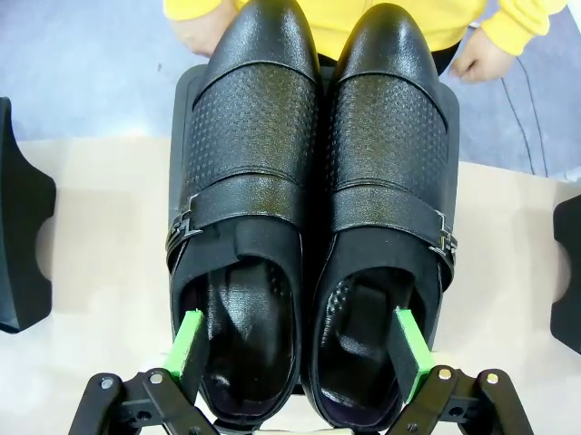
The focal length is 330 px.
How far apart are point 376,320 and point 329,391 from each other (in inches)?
1.74

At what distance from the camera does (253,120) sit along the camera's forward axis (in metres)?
0.155

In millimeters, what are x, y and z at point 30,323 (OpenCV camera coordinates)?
(-293, 112, 274)

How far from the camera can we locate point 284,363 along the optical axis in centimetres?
13.8

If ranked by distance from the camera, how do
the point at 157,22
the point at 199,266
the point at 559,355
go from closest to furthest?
the point at 199,266, the point at 559,355, the point at 157,22

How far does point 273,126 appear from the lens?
15.6cm

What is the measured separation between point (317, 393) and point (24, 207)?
345 millimetres

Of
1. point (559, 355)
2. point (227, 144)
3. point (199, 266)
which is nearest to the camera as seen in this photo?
point (199, 266)

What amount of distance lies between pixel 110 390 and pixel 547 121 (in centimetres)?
169.9

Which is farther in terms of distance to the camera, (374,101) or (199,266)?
(374,101)

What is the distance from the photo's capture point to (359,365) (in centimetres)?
14.3

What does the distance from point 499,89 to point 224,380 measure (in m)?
1.530

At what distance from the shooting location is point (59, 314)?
318 mm

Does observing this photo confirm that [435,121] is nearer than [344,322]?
No

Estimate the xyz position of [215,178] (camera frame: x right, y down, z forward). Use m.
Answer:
(-0.035, -0.021, 0.149)

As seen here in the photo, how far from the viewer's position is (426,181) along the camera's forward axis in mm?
154

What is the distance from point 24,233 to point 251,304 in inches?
12.14

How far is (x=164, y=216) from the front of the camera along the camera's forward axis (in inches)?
12.90

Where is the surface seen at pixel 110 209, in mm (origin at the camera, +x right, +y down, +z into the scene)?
(-203, -16, 330)

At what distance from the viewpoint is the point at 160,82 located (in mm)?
1248

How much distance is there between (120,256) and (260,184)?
25.5 centimetres

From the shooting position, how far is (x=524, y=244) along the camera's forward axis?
31.3cm

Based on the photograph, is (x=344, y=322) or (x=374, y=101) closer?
(x=344, y=322)
